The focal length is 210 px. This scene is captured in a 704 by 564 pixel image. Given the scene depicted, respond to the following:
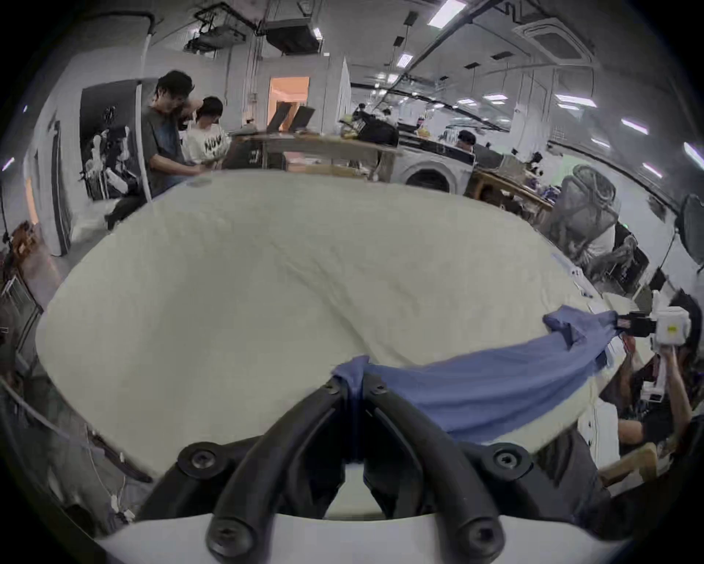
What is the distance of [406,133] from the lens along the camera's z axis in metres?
1.101

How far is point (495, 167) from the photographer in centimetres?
138.5

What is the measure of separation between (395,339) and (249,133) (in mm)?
1280

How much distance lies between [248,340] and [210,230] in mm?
323

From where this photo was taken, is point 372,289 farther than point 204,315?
Yes

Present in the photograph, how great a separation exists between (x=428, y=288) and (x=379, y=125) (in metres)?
1.203

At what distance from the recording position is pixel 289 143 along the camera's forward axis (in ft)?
3.627

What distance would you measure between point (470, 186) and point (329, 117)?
5129 mm

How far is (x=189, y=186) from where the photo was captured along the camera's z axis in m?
0.644

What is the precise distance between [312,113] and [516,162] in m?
1.648

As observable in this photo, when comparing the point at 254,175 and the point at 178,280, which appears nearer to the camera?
the point at 178,280

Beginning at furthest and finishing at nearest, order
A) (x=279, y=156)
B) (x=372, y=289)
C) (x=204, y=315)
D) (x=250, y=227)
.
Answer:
(x=279, y=156), (x=250, y=227), (x=372, y=289), (x=204, y=315)

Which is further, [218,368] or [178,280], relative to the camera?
[178,280]

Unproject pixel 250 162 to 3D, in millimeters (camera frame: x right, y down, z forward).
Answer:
(-728, -859, 1216)

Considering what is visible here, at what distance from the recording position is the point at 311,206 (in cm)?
55.7

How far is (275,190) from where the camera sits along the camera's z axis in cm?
65.2

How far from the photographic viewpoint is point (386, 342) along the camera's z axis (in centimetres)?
25.5

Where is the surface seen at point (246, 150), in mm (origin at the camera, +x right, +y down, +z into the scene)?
(-756, -945, 1175)

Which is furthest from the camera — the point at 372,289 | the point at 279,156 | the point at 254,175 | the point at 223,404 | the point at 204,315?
the point at 279,156

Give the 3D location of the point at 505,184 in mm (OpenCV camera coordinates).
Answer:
(1178, -753, 1211)

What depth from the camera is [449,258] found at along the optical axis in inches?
17.59

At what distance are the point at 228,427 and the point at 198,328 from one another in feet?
0.441

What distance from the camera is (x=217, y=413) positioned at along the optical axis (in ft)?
0.508
